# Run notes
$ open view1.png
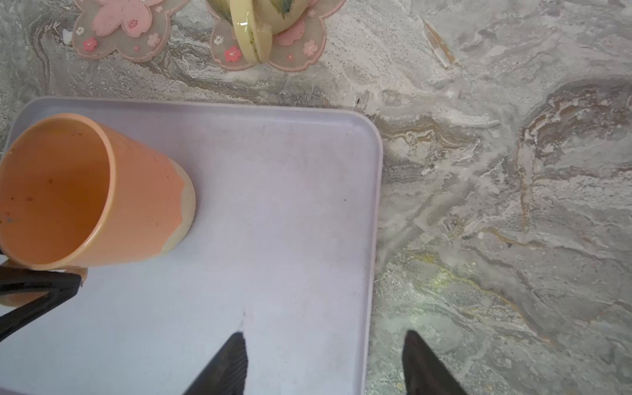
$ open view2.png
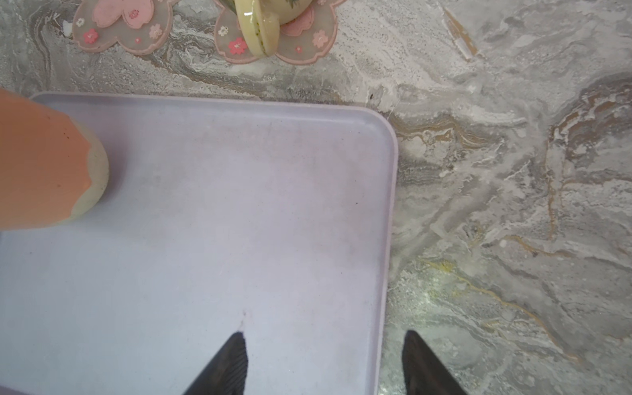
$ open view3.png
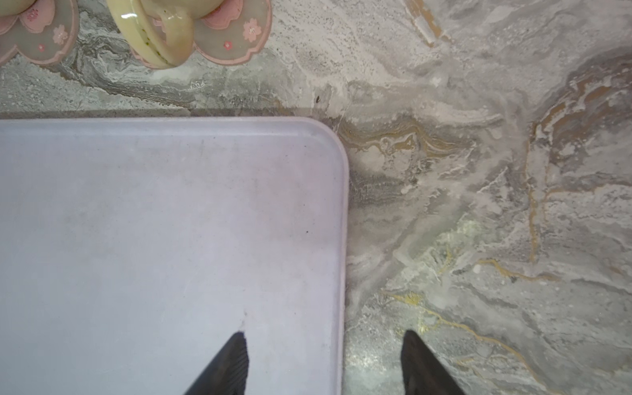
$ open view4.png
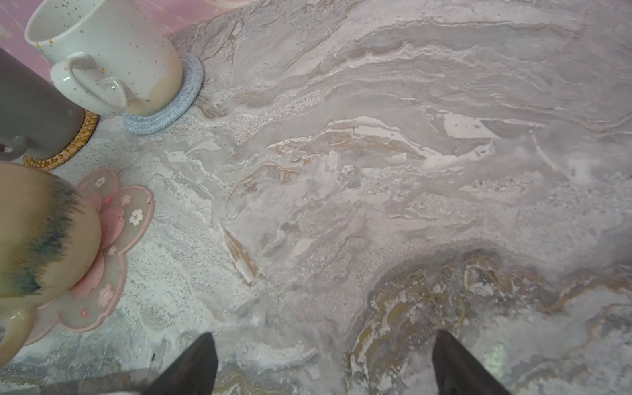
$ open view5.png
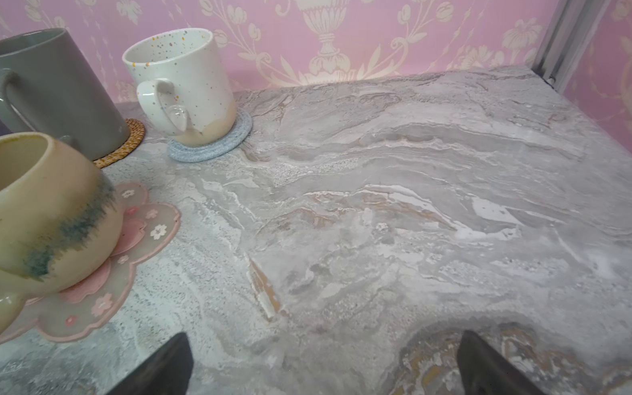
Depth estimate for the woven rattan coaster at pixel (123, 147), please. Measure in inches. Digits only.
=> 13.6
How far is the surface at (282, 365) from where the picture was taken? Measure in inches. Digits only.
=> 6.5
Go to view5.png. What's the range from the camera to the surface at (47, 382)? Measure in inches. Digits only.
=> 6.9
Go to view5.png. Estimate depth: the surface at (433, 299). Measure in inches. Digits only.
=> 7.0
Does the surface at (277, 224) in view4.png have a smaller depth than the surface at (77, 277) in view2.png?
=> yes
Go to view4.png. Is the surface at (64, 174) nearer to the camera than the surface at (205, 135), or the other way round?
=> surface at (205, 135)
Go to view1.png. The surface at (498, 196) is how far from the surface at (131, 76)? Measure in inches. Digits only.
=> 14.7
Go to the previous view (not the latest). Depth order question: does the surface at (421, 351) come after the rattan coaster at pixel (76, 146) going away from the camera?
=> no
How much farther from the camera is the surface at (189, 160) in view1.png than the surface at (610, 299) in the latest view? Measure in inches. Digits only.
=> 3.9
